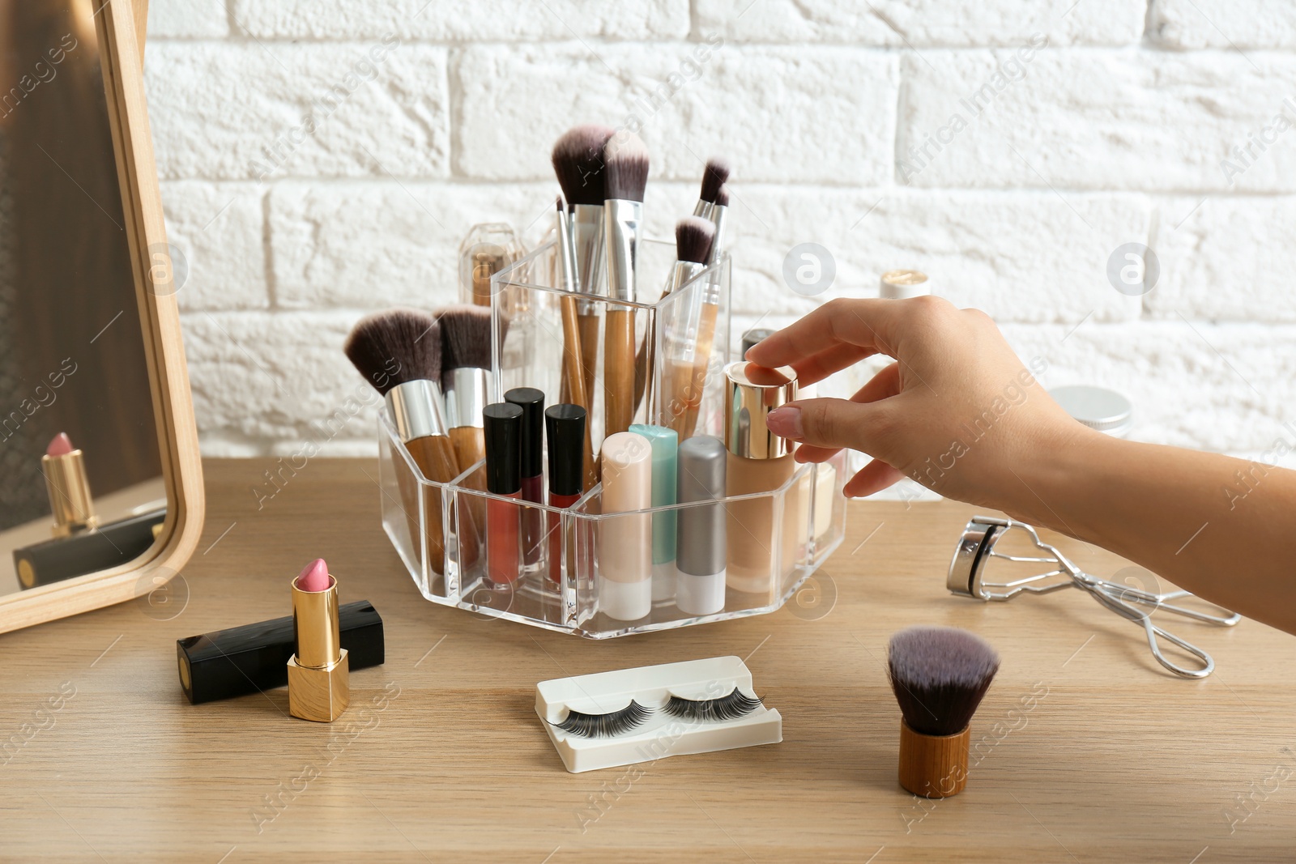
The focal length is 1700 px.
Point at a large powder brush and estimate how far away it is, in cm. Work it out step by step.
Position in the image: (937, 704)
Opposite edges: (931, 797), (943, 627)
Size in pixels = sqrt((943 - 931)**2 + (797 - 627)**2) = 170 px
True size ~ 7.3 cm
Distance = focal length * true size / size in pixels = 1700 * 7.3 / 170 = 73.0 cm
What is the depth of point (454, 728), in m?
0.780
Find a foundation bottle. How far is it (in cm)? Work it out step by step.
Position in the image: (758, 474)
Opposite edges: (753, 363), (764, 602)
Size in pixels = sqrt((764 - 753)**2 + (602 - 363)**2) = 239 px
True size ~ 11.6 cm
Distance = focal length * true size / size in pixels = 1700 * 11.6 / 239 = 82.5 cm
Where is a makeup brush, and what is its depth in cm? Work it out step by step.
Position in the image: (621, 272)
Opposite edges: (613, 433), (626, 132)
Size in pixels = sqrt((626 - 613)**2 + (433 - 132)**2) = 301 px
True size ~ 15.1 cm
Distance = focal length * true size / size in pixels = 1700 * 15.1 / 301 = 85.3 cm
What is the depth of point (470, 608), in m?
0.851
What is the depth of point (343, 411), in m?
1.112
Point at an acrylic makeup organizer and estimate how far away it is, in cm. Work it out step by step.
Position in the image: (585, 521)
Opposite edges: (382, 501), (841, 455)
Size in pixels = sqrt((841 - 382)**2 + (501 - 455)**2) = 461 px
True size ~ 23.4 cm
Distance = focal length * true size / size in pixels = 1700 * 23.4 / 461 = 86.3 cm
